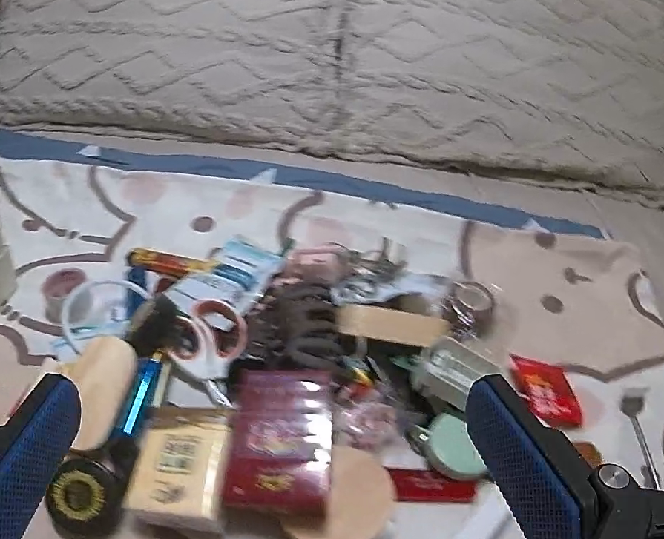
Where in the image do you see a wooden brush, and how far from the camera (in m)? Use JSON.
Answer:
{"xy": [105, 379], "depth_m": 0.272}

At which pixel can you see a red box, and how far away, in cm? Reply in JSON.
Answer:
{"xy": [283, 438], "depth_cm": 24.3}

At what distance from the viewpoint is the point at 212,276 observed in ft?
1.234

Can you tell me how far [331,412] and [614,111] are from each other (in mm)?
700

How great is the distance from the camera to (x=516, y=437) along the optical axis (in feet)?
0.288

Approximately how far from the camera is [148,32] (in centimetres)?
62.5

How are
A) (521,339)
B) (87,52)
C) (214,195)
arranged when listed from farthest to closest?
(87,52)
(214,195)
(521,339)

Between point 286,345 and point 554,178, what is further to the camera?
point 554,178

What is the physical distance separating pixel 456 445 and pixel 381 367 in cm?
8.0

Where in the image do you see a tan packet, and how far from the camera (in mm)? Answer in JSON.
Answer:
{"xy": [179, 468], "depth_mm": 226}

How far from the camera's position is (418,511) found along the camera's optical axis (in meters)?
0.258

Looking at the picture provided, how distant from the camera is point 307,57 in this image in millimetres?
672

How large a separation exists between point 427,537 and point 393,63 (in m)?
0.649

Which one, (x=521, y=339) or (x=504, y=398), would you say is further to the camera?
(x=521, y=339)

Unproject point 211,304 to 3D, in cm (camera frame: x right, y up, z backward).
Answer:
(-9.3, -2.7, -34.4)

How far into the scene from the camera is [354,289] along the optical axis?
359 mm

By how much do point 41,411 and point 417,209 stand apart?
429 millimetres

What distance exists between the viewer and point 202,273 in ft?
1.252

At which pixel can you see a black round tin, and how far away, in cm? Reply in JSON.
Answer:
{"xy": [83, 494], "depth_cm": 21.5}

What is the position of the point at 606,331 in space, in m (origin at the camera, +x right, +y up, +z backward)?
(0.271, -0.062, -0.391)

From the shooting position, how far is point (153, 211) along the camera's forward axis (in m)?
0.470
